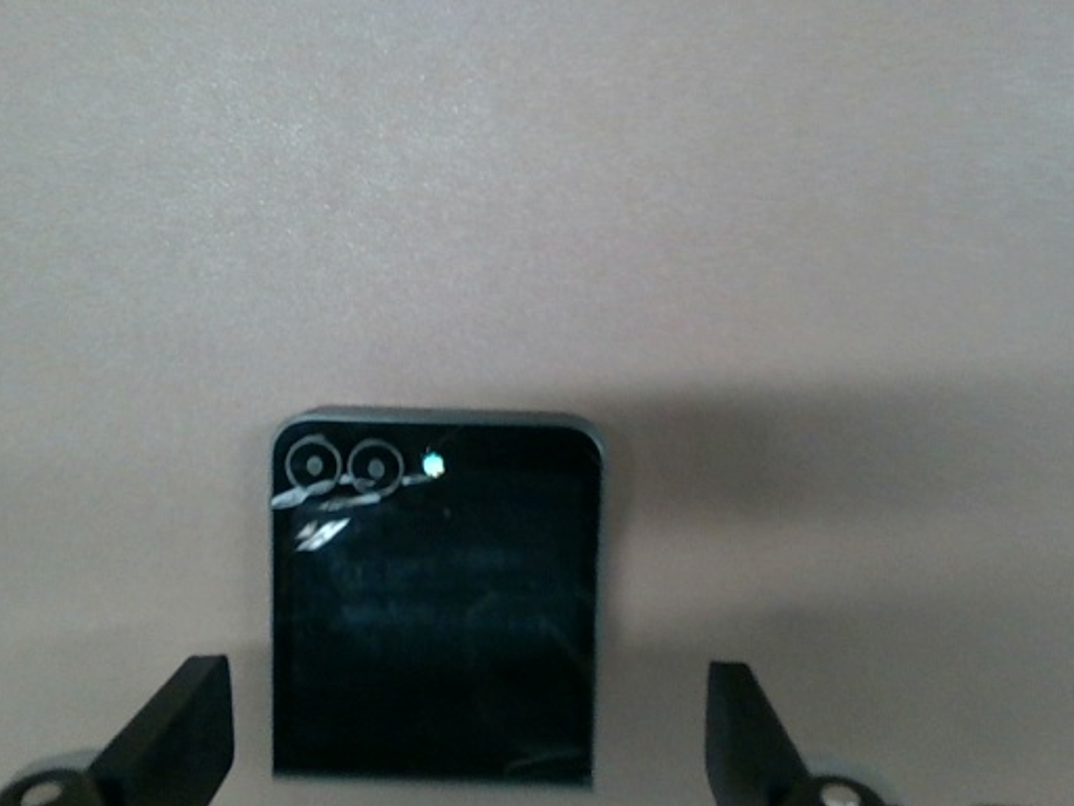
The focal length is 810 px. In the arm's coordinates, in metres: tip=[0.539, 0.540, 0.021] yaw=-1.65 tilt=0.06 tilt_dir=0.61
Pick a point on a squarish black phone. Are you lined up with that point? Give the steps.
Squarish black phone: pixel (437, 596)
Going straight down, the gripper lands at: (484, 649)
Offset right in the image ≈ -0.010 m
Offset up in the image ≈ 0.012 m
Image right, in the arm's axes = (cos(yaw), sin(yaw)) = (cos(-1.65), sin(-1.65)) = (-0.079, -0.997)
Image up, in the arm's axes = (-sin(yaw), cos(yaw)) = (0.997, -0.079)
Move = offset right × image right + offset up × image up = -0.010 × (-0.079, -0.997) + 0.012 × (0.997, -0.079) = (0.013, 0.009) m
Target = tip + move = (0.539, 0.540) + (0.013, 0.009) = (0.552, 0.549) m
Length of the move = √(0.013² + 0.009²) = 0.016 m
Lined up (within 0.02 m)? 0.016 < 0.02, so yes
